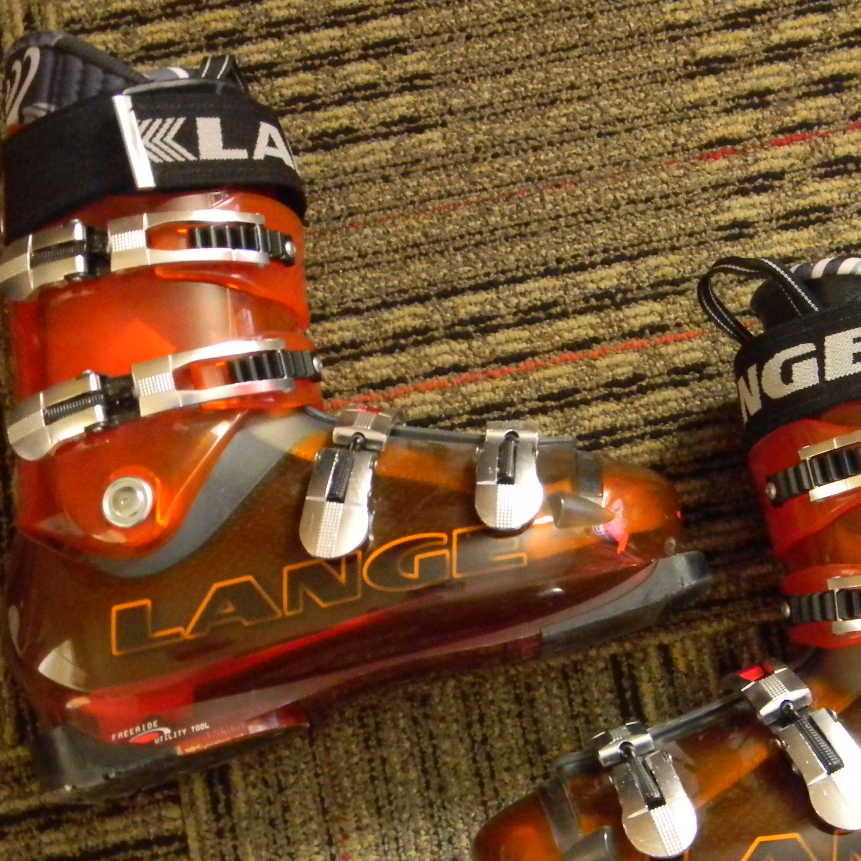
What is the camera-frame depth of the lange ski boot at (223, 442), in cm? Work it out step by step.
Edges: (65, 34), (65, 800)
Real size parallel to the image plane ≈ 37.1 cm
Size in pixels = 800 - 34 = 766 px
Focal length ≈ 1650 px
Distance from the camera = focal length * real size / size in pixels = 1650 * 37.1 / 766 = 79.9 cm
